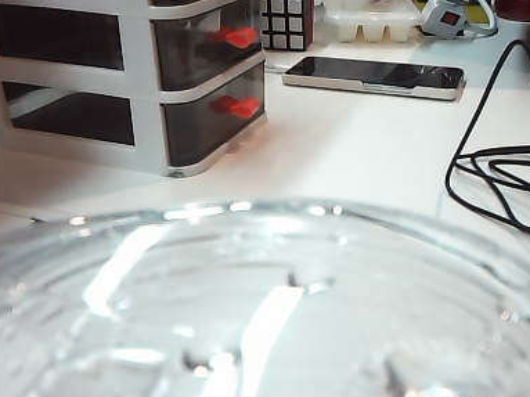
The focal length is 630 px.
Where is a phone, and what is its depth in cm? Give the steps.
Position in the image: (406, 79)
Edge pixels: (290, 68), (462, 85)
Span in the image = √((462 − 290)² + (85 − 68)²) = 173 px
Real span ≈ 16.4 cm
Distance from the camera = focal length × real span / span in the image = 630 × 16.4 / 173 = 59.7 cm
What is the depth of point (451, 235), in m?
0.340
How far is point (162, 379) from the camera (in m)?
0.240
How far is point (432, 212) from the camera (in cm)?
36.7
